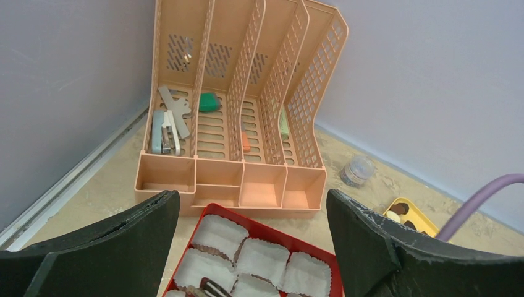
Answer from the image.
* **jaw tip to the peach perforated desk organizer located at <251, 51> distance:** 0.376 m
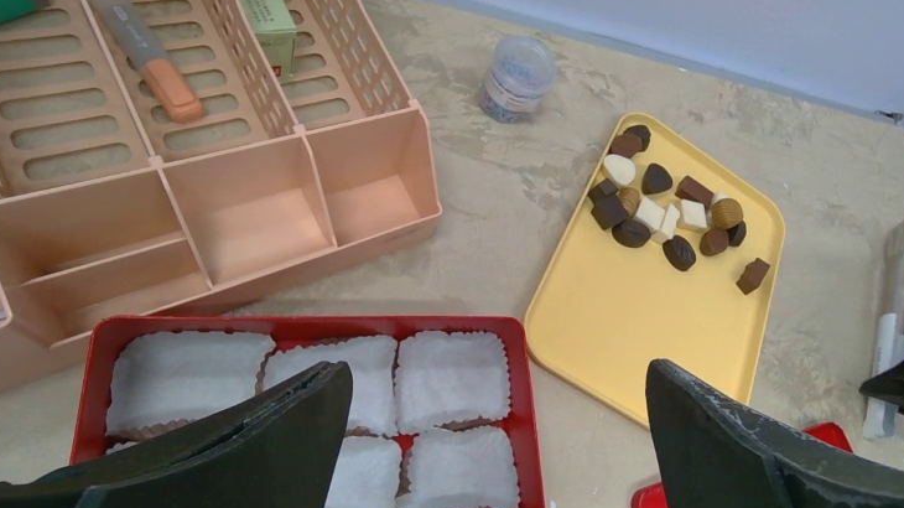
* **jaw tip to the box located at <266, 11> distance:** 0.368 m
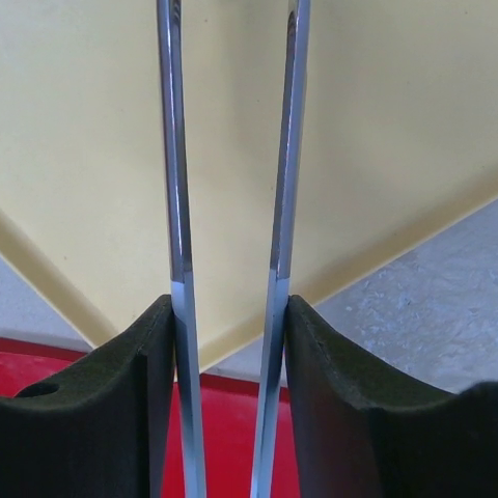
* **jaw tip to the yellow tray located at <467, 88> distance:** 0.136 m
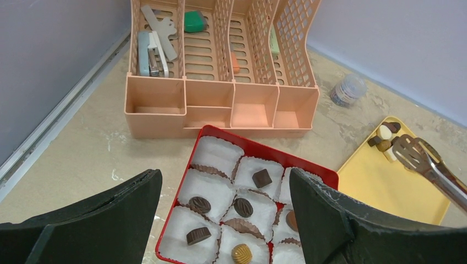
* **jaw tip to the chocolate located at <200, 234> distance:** 0.234 m
